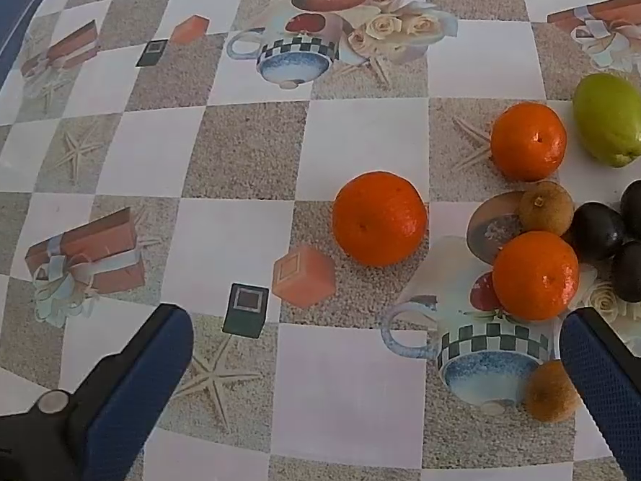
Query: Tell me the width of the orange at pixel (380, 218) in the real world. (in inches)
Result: The orange at pixel (380, 218): about 1.6 in.
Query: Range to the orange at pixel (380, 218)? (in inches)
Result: 7.0 in, roughly.
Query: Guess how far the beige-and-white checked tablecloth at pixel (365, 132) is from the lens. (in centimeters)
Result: Somewhere near 23.5 cm.
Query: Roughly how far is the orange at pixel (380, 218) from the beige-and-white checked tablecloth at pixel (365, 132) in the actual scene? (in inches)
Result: It's about 2.8 in.
